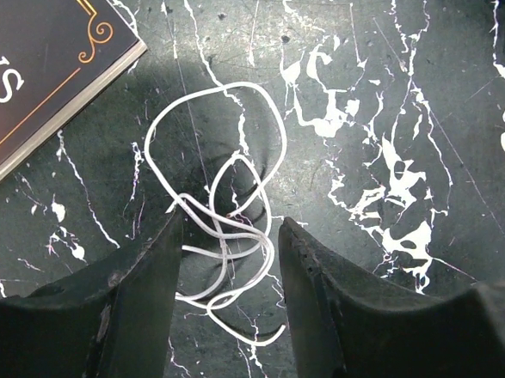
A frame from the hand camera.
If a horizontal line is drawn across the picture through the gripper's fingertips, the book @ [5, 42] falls above it.
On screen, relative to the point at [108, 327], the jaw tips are higher.
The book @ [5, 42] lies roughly 109 millimetres from the fingertips.
